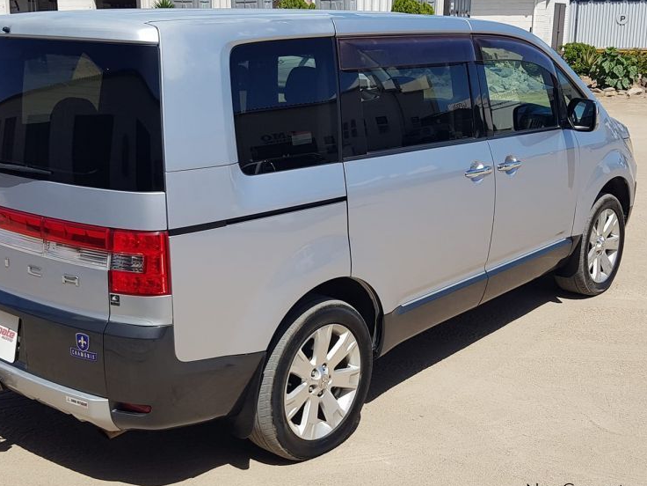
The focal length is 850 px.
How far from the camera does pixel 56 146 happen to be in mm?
3285

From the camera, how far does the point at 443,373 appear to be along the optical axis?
4900 mm

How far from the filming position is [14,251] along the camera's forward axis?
11.3ft

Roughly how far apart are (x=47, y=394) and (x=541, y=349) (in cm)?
310

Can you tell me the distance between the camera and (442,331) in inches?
220

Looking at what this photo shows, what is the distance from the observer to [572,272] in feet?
19.7

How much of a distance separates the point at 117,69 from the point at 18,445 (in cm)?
195

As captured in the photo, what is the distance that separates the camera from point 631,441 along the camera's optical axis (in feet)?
13.6

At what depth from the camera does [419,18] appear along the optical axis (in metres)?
4.35

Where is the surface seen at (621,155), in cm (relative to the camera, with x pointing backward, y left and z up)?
(-606, -212, 62)

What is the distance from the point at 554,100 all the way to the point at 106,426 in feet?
11.5

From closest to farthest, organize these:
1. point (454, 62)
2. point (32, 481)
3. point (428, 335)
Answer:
point (32, 481) → point (454, 62) → point (428, 335)

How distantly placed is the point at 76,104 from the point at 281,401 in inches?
58.5

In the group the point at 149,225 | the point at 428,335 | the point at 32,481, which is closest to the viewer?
the point at 149,225

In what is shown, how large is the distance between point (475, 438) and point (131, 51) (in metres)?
2.43

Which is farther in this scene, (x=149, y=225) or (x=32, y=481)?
(x=32, y=481)

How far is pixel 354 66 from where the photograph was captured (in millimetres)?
3882

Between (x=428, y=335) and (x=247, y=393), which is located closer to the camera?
(x=247, y=393)

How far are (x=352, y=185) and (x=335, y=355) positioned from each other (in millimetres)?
778

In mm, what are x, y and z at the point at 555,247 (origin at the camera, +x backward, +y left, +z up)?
(-5504, -1499, -31)

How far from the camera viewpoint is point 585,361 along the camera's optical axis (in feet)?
16.8

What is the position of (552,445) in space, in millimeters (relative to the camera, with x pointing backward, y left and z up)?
(-4101, -1103, -972)
